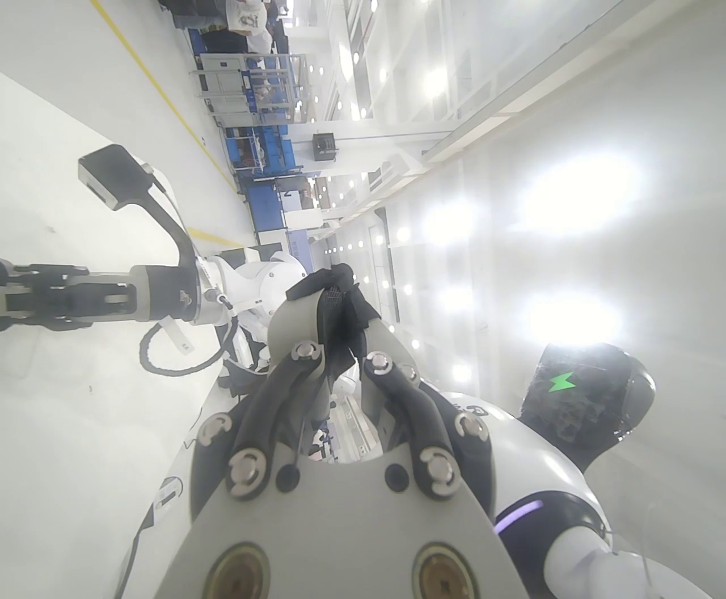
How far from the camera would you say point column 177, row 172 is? roughly 100.6 in
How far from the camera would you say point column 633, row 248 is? roughly 78.0 in
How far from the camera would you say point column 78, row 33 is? roughly 55.3 in
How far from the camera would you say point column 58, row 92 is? roughly 47.6 in
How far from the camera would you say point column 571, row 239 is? roughly 92.9 in
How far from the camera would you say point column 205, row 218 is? roughly 121.8 in
